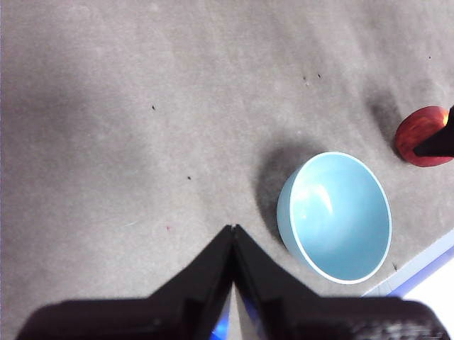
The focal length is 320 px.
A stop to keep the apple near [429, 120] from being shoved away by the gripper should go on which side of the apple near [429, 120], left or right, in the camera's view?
Right
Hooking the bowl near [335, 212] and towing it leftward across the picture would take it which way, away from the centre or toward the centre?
Toward the centre
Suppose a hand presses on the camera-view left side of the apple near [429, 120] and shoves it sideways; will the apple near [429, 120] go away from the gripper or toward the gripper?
Away from the gripper
